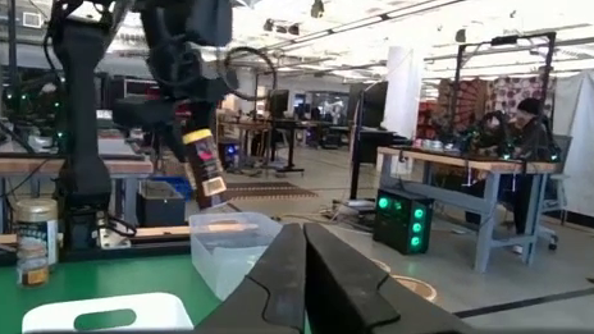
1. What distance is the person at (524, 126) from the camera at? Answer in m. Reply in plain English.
Somewhere near 3.53 m.
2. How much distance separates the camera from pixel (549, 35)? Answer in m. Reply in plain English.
About 3.48 m.
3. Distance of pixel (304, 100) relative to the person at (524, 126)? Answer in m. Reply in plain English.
Best guess: 2.88 m.
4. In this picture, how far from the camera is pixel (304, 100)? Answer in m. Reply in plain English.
5.76 m from the camera.
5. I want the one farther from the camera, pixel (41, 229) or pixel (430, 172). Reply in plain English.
The farther one is pixel (430, 172).
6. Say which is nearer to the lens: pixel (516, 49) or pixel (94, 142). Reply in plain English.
Pixel (94, 142) sits closer.
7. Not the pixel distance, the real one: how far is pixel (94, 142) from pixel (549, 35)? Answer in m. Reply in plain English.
The distance is about 3.78 m.
